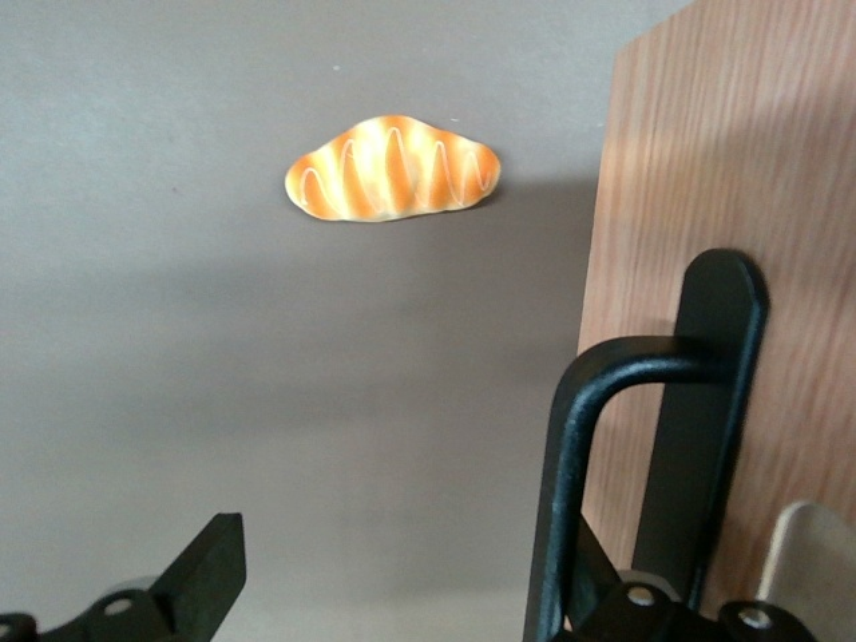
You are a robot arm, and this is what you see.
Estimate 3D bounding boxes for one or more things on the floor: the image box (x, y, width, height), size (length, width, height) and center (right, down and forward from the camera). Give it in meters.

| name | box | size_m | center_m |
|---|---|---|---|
| orange toy bread | [285, 115, 215, 107] | [0.131, 0.060, 0.037] | [-0.022, -0.096, 0.332] |

